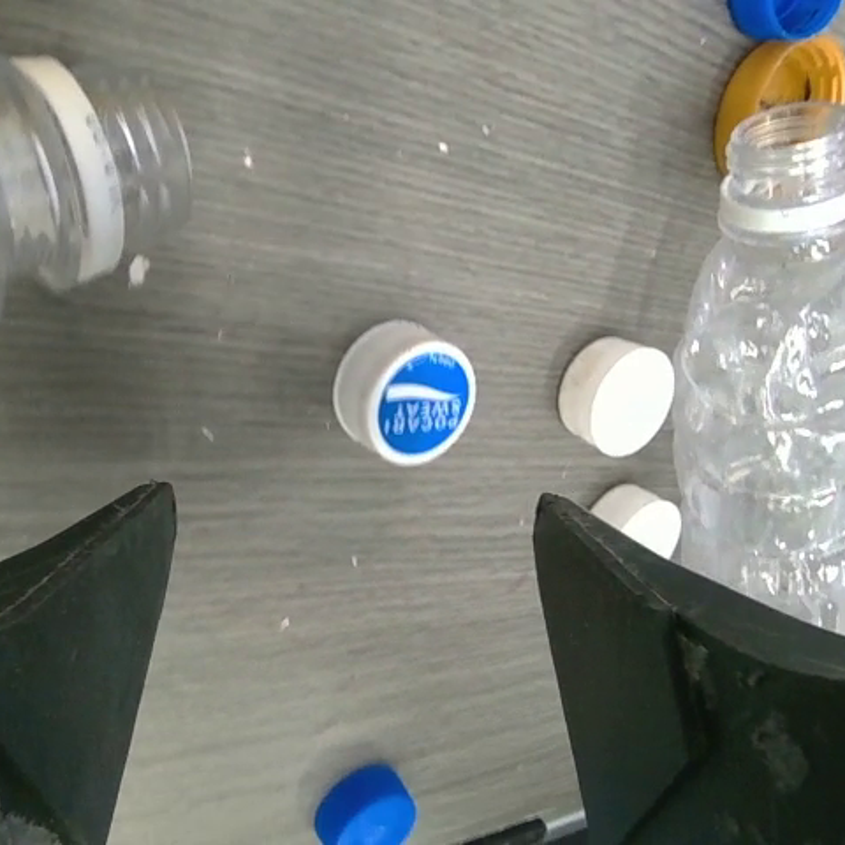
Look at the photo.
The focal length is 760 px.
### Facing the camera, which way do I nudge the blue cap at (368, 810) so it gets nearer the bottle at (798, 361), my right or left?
left

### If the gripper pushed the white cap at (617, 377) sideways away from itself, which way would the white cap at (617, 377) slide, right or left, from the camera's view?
right

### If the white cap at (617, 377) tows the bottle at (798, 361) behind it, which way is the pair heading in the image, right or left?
left

